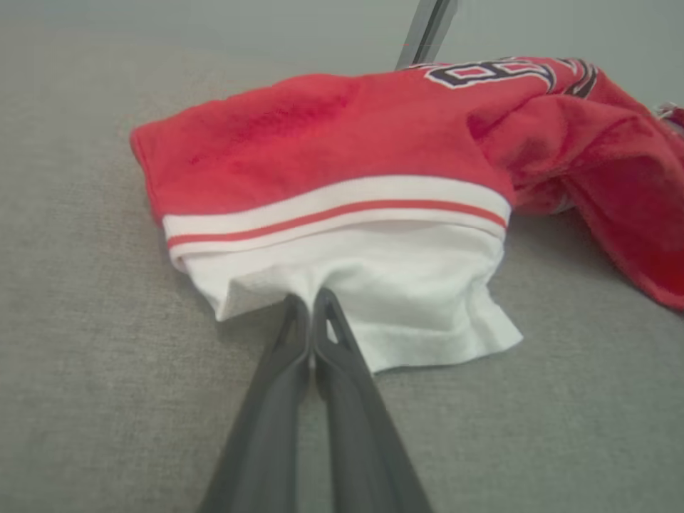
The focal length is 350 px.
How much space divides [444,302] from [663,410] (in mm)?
127

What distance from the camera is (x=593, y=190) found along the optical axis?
0.181 meters

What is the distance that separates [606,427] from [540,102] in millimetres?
143

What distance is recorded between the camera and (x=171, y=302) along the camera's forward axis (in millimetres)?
131

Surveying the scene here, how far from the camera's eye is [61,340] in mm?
112

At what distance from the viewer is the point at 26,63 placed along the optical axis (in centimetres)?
21.6

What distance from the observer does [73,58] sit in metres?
0.232

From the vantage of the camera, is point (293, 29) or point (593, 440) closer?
point (593, 440)

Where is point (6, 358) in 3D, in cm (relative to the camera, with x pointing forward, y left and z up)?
(10.4, 10.8, -3.3)

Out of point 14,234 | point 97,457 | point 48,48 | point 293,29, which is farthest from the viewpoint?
point 293,29

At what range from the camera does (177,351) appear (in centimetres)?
12.1

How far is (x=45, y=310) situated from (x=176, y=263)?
0.049 metres

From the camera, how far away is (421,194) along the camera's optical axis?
137mm

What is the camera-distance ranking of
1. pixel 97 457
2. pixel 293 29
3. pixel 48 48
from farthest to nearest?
1. pixel 293 29
2. pixel 48 48
3. pixel 97 457

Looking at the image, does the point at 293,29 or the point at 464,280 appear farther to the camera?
the point at 293,29

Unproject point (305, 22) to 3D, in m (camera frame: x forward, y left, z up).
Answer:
(0.586, 0.062, 0.400)

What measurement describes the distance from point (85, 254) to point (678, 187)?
0.250 metres

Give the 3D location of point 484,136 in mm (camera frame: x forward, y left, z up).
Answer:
(155, -62, 52)

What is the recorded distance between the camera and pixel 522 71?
0.559 ft

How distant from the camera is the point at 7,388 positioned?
10.0 cm

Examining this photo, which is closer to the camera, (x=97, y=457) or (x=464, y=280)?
(x=97, y=457)

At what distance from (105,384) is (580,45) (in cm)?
90.5

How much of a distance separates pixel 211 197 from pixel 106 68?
0.617 ft
